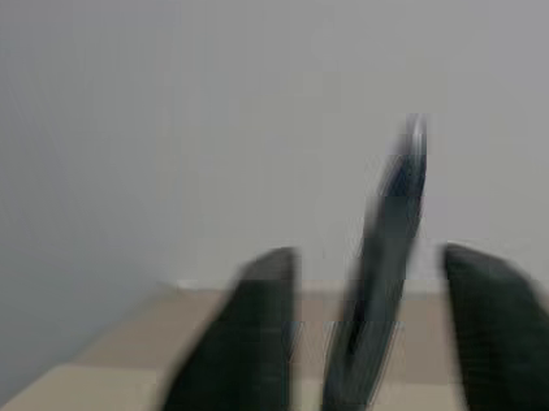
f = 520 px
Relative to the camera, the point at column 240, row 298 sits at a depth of seventy-eight millimetres.
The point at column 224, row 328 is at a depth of seventy-three millimetres.
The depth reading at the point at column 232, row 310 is seventy-six millimetres.
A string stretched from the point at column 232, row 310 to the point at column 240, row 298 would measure three millimetres.
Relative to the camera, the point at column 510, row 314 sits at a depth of seventy millimetres.
